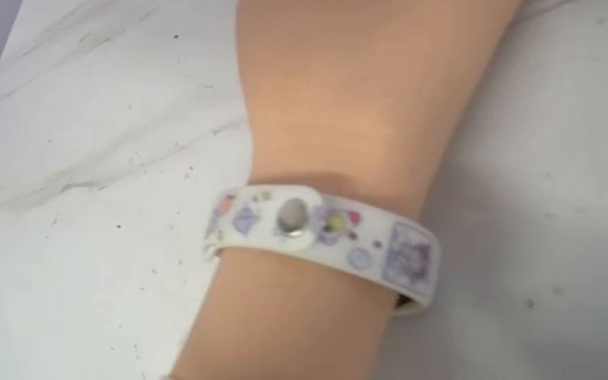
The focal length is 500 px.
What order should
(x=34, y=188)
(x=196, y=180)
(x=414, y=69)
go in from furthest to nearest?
(x=34, y=188), (x=196, y=180), (x=414, y=69)

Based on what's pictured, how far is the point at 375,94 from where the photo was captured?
5.28 inches

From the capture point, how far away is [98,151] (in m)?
0.275

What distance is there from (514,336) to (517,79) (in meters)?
0.064

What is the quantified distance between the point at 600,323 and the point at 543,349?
1.2 cm

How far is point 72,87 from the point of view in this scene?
316 mm

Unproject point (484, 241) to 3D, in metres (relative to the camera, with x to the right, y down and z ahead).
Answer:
(0.045, 0.013, 0.153)

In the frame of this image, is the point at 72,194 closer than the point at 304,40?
No

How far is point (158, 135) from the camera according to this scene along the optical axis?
246mm

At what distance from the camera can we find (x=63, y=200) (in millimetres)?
283

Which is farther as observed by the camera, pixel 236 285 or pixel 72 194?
pixel 72 194

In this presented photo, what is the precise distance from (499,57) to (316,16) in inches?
2.08

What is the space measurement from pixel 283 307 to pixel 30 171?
27.9cm

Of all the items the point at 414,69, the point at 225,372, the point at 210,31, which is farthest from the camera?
the point at 210,31

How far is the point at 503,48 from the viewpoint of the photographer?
0.166 m

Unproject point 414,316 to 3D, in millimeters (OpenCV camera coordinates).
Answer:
(29, 33, 157)

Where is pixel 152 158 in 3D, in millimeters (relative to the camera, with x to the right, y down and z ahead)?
(-76, -15, 244)

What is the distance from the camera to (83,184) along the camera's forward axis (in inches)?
10.80

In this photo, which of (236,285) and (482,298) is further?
(482,298)

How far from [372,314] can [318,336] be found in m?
0.014

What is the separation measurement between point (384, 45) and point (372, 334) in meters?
0.067

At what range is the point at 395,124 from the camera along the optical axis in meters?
0.132

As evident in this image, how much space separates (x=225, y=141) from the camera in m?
0.219
